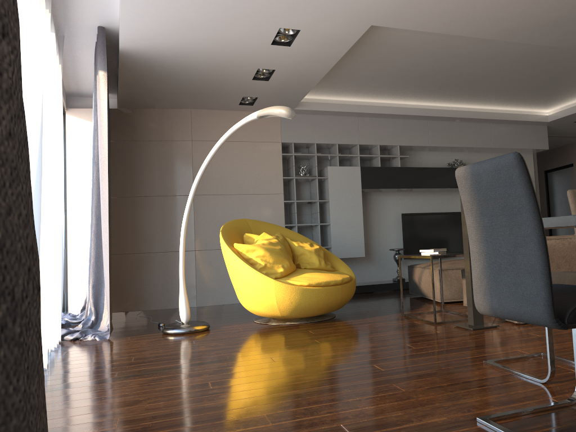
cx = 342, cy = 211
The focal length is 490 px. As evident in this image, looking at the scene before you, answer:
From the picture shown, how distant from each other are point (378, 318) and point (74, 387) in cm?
259

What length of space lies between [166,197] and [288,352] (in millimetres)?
3622

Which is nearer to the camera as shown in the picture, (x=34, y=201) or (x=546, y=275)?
(x=546, y=275)

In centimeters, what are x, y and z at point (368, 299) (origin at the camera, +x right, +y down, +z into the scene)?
(31, 108, 605)

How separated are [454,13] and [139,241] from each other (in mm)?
4443

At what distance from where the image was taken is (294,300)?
416 cm

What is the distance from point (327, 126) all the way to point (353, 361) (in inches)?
178

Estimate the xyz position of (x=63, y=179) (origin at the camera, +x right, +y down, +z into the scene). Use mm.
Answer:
(-2435, -279, 4318)

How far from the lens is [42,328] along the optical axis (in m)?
2.90

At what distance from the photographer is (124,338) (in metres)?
4.11

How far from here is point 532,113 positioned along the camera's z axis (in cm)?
807

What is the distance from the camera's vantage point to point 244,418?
80.2 inches

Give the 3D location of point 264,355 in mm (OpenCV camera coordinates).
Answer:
(-503, 933, 3192)

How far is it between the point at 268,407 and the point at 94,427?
0.70 metres

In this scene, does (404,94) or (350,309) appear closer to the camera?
(350,309)

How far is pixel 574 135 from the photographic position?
922 centimetres

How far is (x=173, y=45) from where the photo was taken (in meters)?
4.34

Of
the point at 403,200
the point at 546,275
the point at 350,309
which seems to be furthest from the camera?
the point at 403,200

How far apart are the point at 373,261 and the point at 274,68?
344 cm

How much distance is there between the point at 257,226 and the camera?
5.20m

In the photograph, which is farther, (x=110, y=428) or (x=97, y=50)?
(x=97, y=50)

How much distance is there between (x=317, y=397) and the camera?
2259 millimetres

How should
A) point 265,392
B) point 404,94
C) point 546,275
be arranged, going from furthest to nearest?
point 404,94, point 265,392, point 546,275
